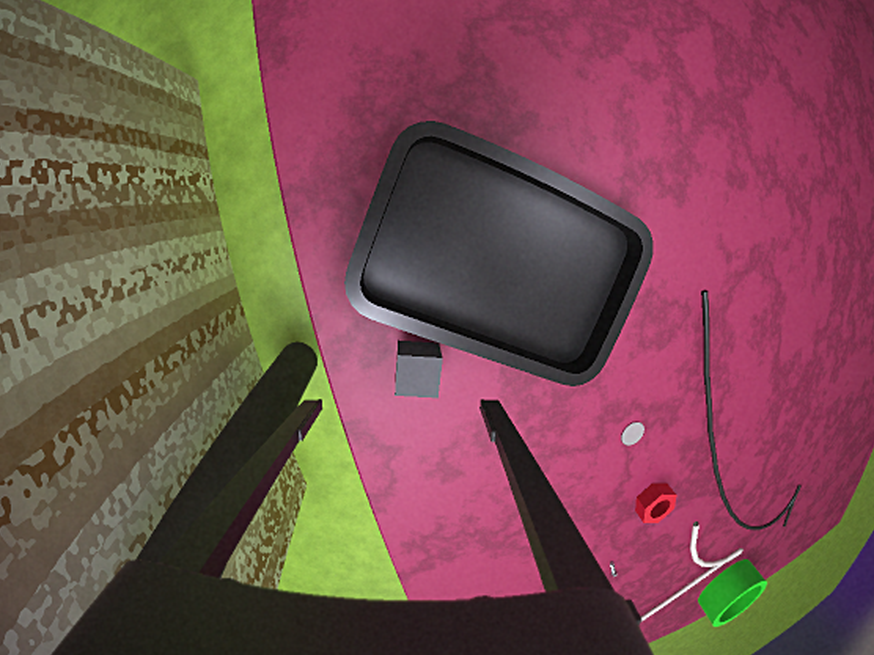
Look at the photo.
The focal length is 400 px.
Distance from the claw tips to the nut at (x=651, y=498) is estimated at 25.4 cm.
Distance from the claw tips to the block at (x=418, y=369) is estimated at 5.7 cm.
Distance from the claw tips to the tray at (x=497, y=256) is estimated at 10.5 cm.
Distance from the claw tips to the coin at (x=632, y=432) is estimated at 20.0 cm.
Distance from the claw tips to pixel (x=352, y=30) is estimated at 19.8 cm.
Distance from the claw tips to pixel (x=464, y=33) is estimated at 19.8 cm.
